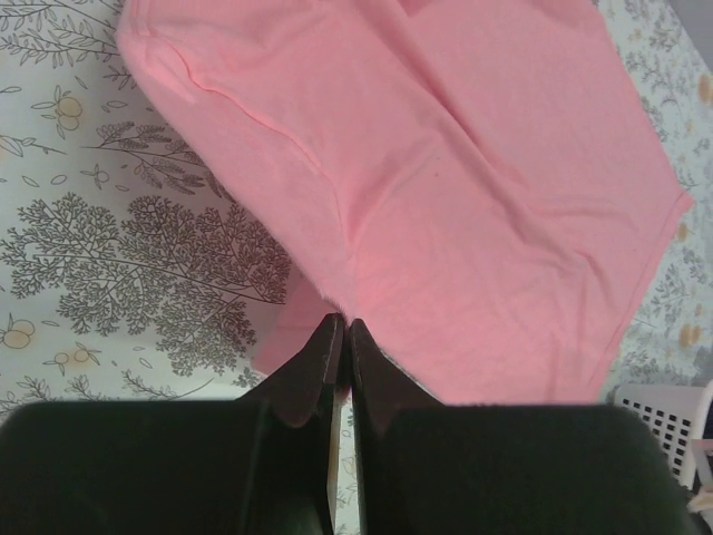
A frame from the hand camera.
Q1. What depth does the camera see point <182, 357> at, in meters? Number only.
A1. 0.262

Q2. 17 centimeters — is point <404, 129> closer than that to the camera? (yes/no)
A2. no

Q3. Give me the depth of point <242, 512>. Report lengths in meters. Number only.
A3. 0.030

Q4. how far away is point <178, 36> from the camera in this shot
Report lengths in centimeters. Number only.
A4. 23.5

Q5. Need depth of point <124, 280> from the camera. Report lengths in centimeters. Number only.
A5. 24.1

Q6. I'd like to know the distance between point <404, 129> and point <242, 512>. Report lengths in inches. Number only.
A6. 12.9

